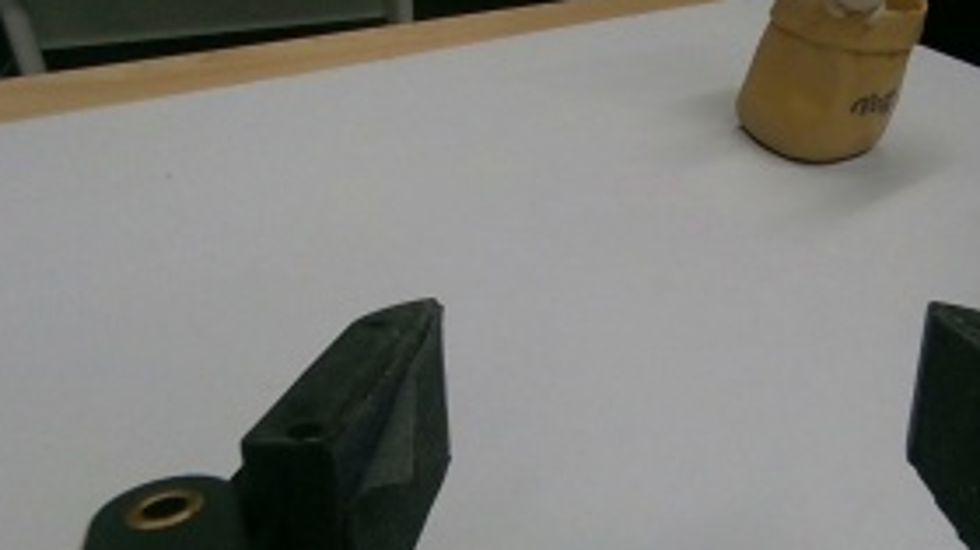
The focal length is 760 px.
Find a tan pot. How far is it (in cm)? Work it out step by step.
Position in the image: (820, 92)
Edge pixels: (761, 42), (896, 90)
Apparent size = sqrt((896 - 761)^2 + (90 - 42)^2) = 143 px
Actual size ≈ 7.2 cm
Distance from the camera = focal length * actual size / apparent size = 760 * 7.2 / 143 = 38.3 cm
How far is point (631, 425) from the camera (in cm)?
23.1
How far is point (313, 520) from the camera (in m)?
0.068
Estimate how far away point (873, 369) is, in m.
0.270
